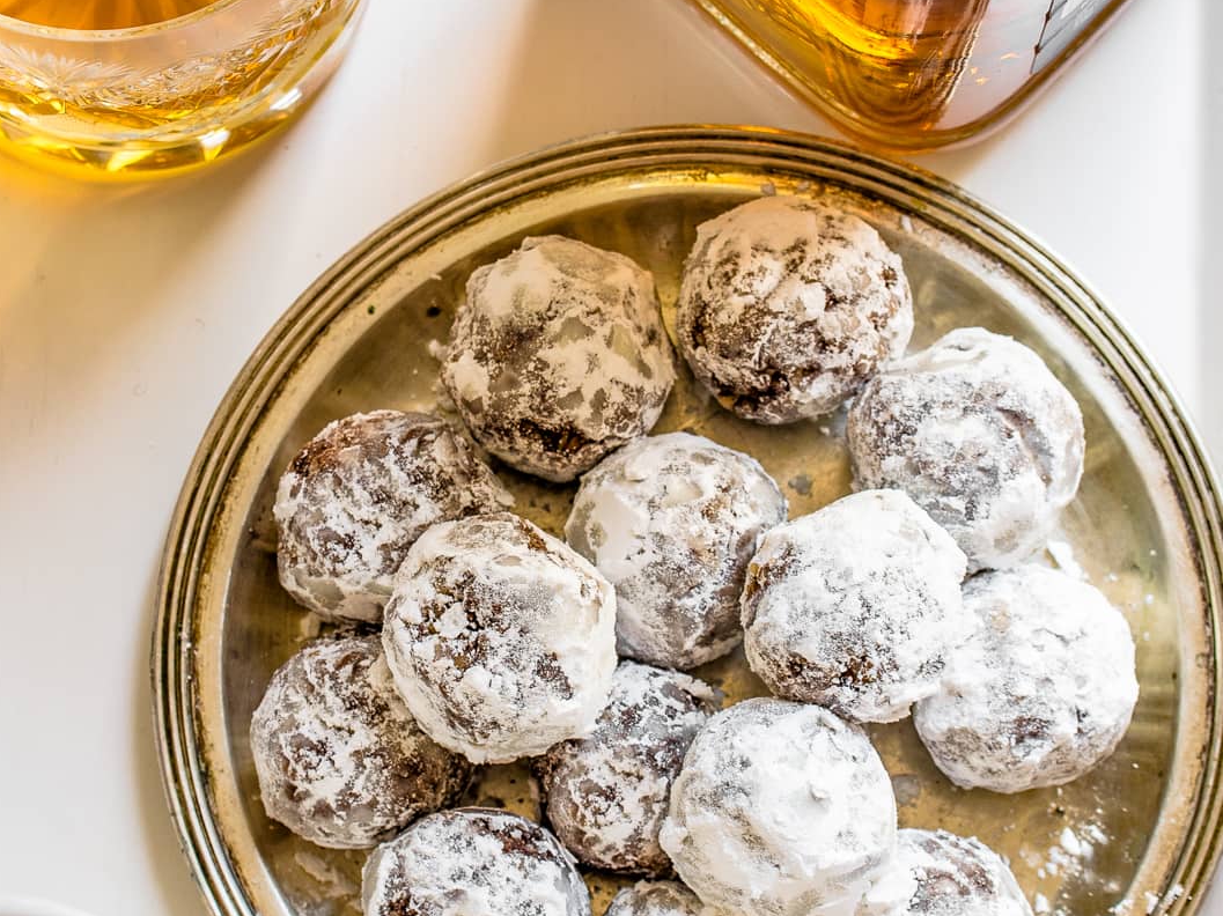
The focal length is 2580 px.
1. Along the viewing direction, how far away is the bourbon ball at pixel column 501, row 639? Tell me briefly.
Around 35.0 centimetres.
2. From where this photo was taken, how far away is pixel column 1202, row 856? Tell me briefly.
The camera is 37.6 centimetres from pixel column 1202, row 856.
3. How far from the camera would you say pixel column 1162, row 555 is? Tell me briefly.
38.3 centimetres or so.
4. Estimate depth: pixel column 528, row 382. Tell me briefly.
I'd estimate 36.7 centimetres.
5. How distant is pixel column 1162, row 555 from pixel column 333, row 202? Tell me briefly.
The distance is about 13.6 centimetres.
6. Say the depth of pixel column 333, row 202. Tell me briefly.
Its depth is about 39.6 centimetres.
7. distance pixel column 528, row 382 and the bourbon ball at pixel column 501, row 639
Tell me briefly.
My estimate is 4.0 centimetres.
